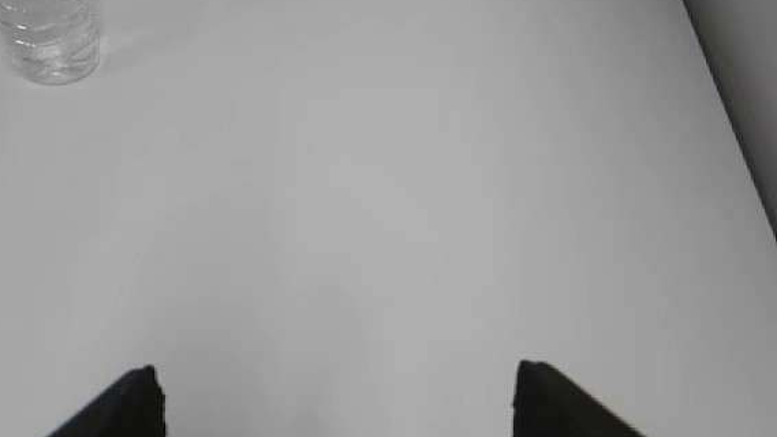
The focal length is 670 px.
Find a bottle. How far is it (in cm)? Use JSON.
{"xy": [41, 6], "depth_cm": 43.2}
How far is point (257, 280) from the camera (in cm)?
41.1
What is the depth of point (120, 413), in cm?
9.9
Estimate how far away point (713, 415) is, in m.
0.393
